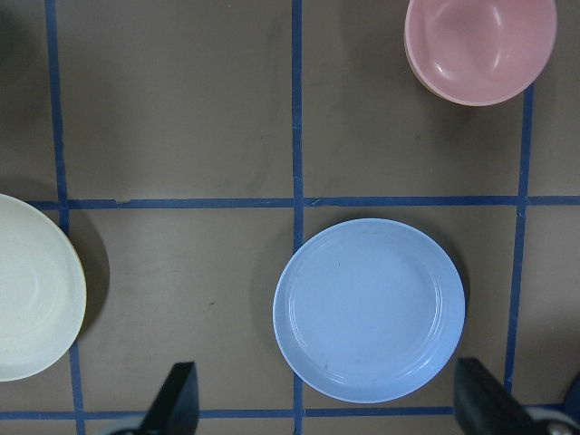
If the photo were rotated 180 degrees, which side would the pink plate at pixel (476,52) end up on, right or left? Left
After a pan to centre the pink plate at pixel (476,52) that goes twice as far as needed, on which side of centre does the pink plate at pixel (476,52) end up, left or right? Left
